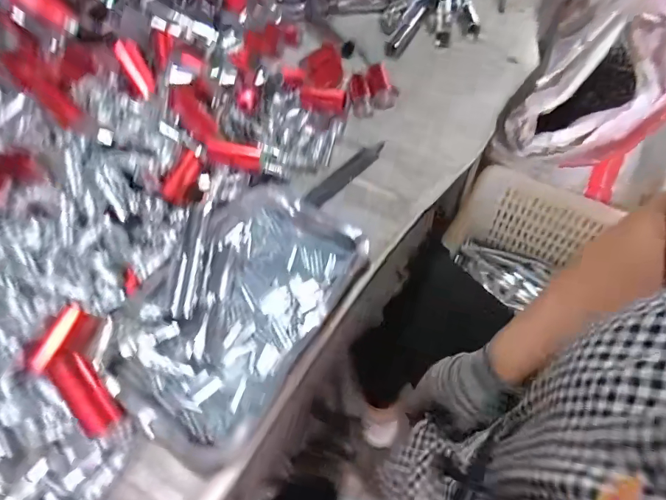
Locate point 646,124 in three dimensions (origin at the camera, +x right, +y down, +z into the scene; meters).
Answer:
(0.579, -0.232, 0.725)

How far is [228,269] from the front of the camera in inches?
17.57

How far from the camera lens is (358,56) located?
675mm

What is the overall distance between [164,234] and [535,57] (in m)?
0.629

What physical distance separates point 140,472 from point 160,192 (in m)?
0.275

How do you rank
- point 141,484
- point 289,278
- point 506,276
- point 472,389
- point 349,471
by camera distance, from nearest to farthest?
point 141,484 < point 472,389 < point 289,278 < point 349,471 < point 506,276

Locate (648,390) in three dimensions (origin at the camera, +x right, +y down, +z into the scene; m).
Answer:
(0.152, 0.068, 0.189)

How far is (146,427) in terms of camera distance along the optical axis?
35.0cm

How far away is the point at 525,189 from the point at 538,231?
16.1 centimetres

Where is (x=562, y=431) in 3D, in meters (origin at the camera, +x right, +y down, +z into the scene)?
(0.133, 0.105, 0.231)

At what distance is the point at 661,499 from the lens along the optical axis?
15.4 cm

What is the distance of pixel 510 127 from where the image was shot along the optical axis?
0.775 m

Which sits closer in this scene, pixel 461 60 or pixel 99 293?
pixel 99 293

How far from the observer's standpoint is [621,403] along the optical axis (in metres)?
0.199

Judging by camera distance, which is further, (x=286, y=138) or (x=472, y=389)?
(x=286, y=138)

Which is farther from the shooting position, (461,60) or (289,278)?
(461,60)

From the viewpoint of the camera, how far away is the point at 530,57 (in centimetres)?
65.5

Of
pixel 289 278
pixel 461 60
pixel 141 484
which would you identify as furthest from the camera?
pixel 461 60

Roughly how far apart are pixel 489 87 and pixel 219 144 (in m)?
0.386

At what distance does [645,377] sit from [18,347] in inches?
17.92

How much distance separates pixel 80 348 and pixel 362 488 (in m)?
0.578

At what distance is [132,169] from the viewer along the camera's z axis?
45.7cm

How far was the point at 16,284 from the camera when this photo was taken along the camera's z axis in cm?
38.0
